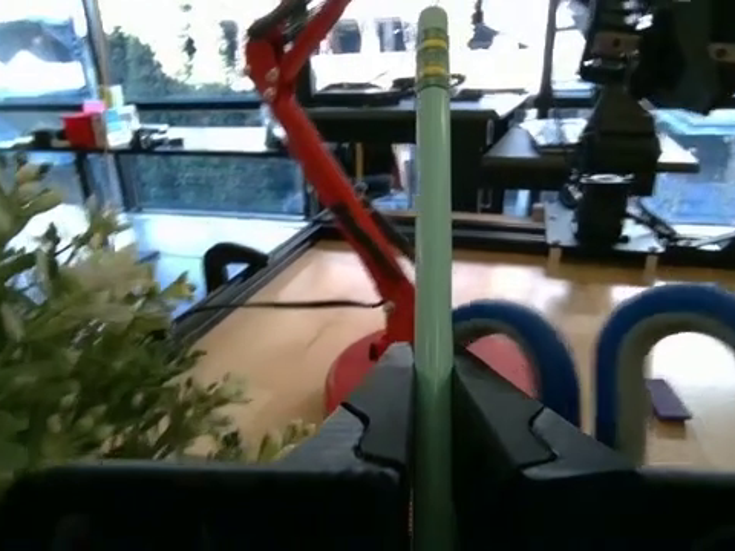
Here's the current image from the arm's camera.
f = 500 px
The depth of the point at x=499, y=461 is 2.4in.
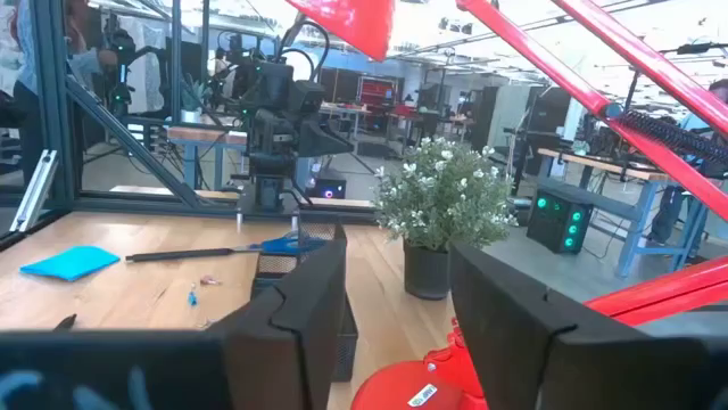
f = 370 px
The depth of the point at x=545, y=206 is 136.6in.
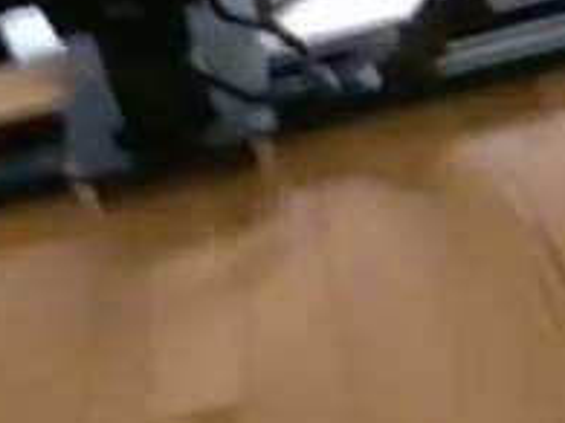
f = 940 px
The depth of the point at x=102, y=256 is 20.1in.
